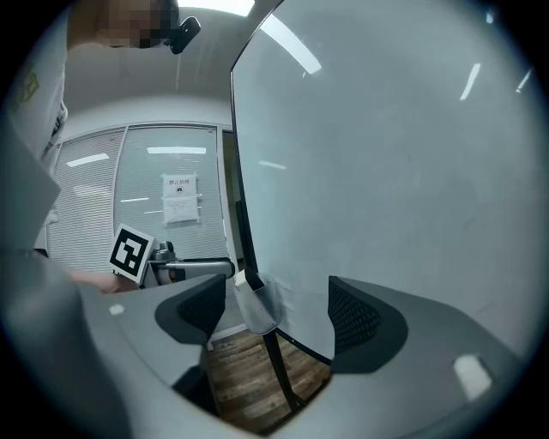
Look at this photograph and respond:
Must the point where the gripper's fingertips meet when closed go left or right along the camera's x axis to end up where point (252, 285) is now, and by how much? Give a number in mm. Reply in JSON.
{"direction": "left", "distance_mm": 30}

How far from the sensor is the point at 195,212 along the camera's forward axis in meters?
1.134

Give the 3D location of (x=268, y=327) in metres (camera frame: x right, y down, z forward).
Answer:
(-0.009, 0.200, 0.193)

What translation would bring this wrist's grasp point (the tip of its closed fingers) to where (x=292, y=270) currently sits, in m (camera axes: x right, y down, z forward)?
(0.037, 0.033, 0.090)

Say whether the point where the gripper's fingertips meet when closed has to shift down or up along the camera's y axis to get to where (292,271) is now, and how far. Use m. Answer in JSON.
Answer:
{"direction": "down", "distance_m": 0.034}

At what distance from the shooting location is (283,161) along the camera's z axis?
7.42 inches

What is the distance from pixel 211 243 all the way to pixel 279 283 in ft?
3.748

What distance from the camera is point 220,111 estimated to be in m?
1.402

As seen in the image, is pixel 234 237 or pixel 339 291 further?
pixel 234 237

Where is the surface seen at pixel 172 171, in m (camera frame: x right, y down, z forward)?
(-1.004, -0.455, 1.057)

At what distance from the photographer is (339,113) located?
0.111 meters

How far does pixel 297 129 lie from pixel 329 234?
0.479 feet

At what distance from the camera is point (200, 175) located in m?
1.204

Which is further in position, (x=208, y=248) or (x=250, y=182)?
(x=208, y=248)

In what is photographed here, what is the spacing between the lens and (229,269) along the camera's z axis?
0.173 metres

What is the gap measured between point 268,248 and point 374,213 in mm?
188

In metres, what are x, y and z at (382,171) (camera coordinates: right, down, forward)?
(0.096, -0.041, 0.092)

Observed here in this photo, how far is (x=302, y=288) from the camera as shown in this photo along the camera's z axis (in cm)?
18.3

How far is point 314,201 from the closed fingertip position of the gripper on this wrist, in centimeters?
10.3

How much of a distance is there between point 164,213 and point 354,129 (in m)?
1.393

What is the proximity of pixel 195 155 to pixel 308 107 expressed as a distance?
1.478 m

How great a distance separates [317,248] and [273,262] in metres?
0.108

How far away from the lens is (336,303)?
0.225 ft

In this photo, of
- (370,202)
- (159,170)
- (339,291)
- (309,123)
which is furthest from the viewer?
(159,170)

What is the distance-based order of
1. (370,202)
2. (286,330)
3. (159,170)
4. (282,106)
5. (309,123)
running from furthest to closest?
(159,170) > (286,330) > (282,106) > (309,123) > (370,202)

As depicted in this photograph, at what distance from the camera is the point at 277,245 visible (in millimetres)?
221

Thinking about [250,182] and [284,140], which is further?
[250,182]
